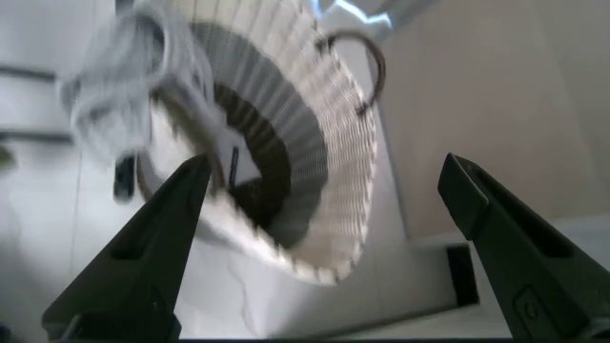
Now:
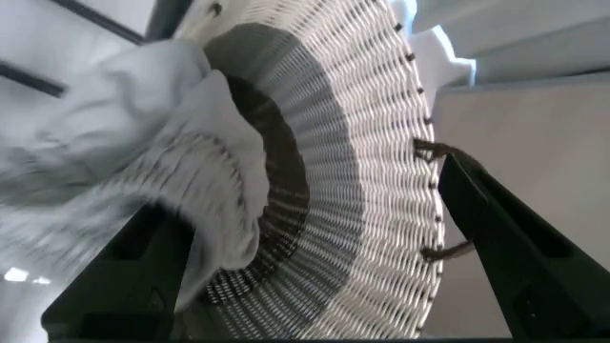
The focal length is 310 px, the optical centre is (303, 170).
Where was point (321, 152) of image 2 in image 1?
[275, 103]
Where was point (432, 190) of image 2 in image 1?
[339, 68]
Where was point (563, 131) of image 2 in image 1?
[466, 26]
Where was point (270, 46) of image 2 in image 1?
[204, 39]
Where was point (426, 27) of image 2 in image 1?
[331, 3]
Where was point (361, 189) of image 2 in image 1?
[309, 108]
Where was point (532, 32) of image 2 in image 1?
out of view
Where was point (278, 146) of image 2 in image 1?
[247, 120]
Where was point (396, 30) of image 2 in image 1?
out of view
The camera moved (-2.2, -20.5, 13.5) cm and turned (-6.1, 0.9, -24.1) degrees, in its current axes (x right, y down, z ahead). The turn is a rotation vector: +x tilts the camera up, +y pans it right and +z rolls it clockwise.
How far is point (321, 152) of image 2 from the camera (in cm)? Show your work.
Match in image 1: (275, 103)
Lens distortion: small
With the camera's turn undone = (275, 103) rotated by (6.1, -0.9, 24.1) degrees = (307, 62)
Parallax in y = 62 - 152 = -90 px
Pixels from centre = 62 - 170 = -108 px
Depth = (focal length * move down - pixels from centre * move ahead) / parallax = (310 * (-20.5) - (-108) * 13.5) / (-90) = (-6355 - (-1458)) / (-90) = -4897 / (-90) = 54.4 cm
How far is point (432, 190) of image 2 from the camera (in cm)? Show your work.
Match in image 1: (339, 68)
Lens distortion: small
With the camera's turn undone = (339, 68) rotated by (6.1, -0.9, 24.1) degrees = (382, 55)
Parallax in y = 55 - 190 = -135 px
Pixels from centre = 55 - 170 = -115 px
Depth = (focal length * move down - pixels from centre * move ahead) / parallax = (310 * (-20.5) - (-115) * 13.5) / (-135) = (-6355 - (-1552.5)) / (-135) = -4802.5 / (-135) = 35.6 cm
